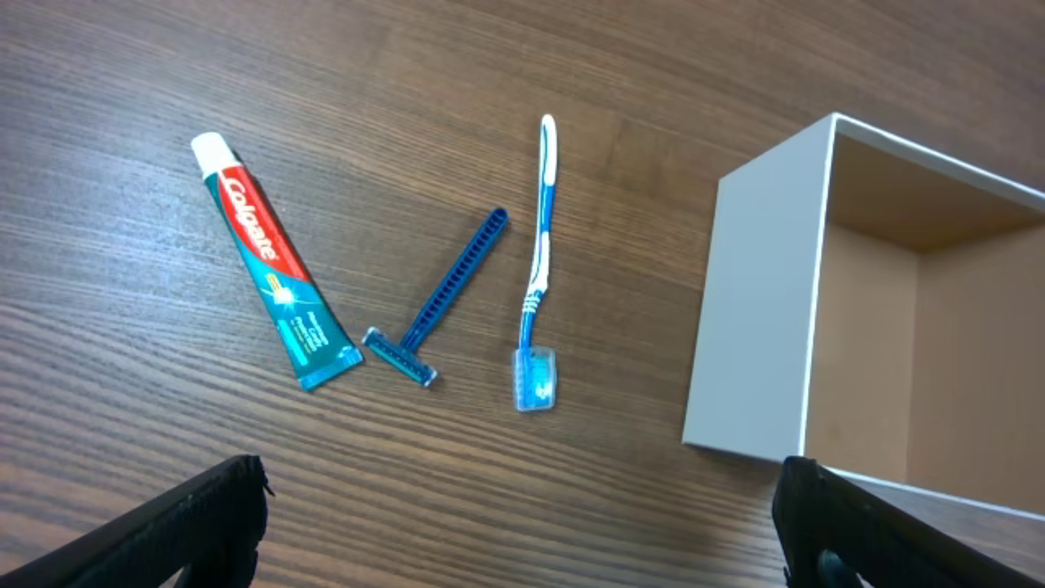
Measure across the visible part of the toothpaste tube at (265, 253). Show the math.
Actual size ≈ 14.6 cm
Edge pixels: (199, 135), (334, 374)
Apparent size = √((334 - 199)² + (374 - 135)²) = 274 px
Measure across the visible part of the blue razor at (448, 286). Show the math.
Actual size ≈ 11.2 cm
Edge pixels: (394, 364), (503, 209)
Apparent size = √((503 - 394)² + (364 - 209)²) = 189 px
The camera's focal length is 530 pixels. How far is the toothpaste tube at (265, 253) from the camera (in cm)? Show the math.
Depth = focal length · actual size / apparent size = 530 · 14.6 / 274 = 28.2 cm
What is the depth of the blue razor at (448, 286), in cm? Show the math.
Depth = focal length · actual size / apparent size = 530 · 11.2 / 189 = 31.4 cm
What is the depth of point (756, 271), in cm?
30.7
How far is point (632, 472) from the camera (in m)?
0.325
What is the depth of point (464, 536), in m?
0.295
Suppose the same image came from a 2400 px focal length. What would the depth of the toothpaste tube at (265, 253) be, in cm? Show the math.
Depth = focal length · actual size / apparent size = 2400 · 14.6 / 274 = 127.9 cm
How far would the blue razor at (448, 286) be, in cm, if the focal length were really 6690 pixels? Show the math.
Depth = focal length · actual size / apparent size = 6690 · 11.2 / 189 = 396.4 cm
